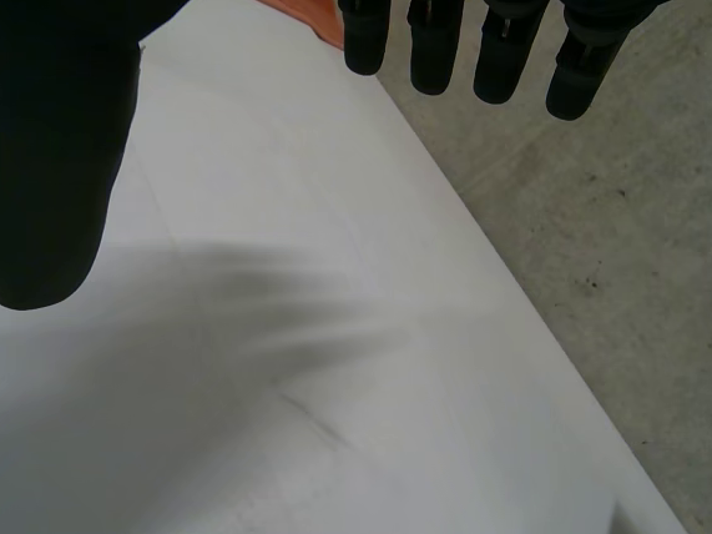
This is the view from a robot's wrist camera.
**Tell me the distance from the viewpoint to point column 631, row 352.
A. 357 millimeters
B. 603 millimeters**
B

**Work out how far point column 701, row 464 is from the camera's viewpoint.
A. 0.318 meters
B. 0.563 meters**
B

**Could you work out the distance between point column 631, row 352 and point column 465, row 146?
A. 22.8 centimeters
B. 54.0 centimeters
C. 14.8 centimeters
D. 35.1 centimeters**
D

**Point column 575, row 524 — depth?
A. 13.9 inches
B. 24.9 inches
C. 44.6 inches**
A

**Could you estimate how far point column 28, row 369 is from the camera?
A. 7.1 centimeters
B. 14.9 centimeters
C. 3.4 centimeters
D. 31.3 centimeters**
B

